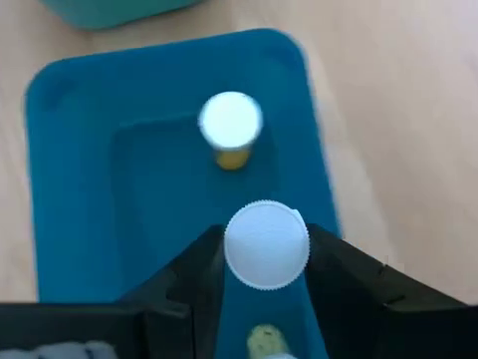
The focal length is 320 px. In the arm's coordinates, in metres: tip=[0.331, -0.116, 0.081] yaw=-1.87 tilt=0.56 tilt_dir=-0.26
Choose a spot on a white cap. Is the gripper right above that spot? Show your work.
White cap: at (265, 232)
Where the gripper would land: (261, 235)
Error right in the picture ≈ 0.000 m
Error up in the picture ≈ 0.000 m
Picture right, in the arm's axes = (cos(yaw), sin(yaw)) = (cos(-1.87), sin(-1.87)) = (-0.295, -0.956)
Picture up, in the arm's axes = (-sin(yaw), cos(yaw)) = (0.956, -0.295)
Move = error right × picture right + error up × picture up = 0.000 × (-0.295, -0.956) + 0.000 × (0.956, -0.295) = (0.000, 0.000) m
Goal = tip + move = (0.331, -0.116) + (0.000, 0.000) = (0.331, -0.116) m
Length of the move = √(0.000² + 0.000²) = 0.000 m
Lined up (within 0.02 m)? 0.000 < 0.02, so yes
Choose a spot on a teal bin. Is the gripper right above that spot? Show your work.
Teal bin: at (88, 14)
Where the gripper would land: (261, 235)
Error right in the picture ≈ -0.099 m
Error up in the picture ≈ 0.133 m
Picture right, in the arm's axes = (cos(yaw), sin(yaw)) = (cos(-1.87), sin(-1.87)) = (-0.295, -0.956)
Picture up, in the arm's axes = (-sin(yaw), cos(yaw)) = (0.956, -0.295)
Move = error right × picture right + error up × picture up = -0.099 × (-0.295, -0.956) + 0.133 × (0.956, -0.295) = (0.156, 0.055) m
Goal = tip + move = (0.331, -0.116) + (0.156, 0.055) = (0.487, -0.061) m
Length of the move = √(0.156² + 0.055²) = 0.165 m
Lined up (within 0.02 m)? 0.165 ≥ 0.02, so no
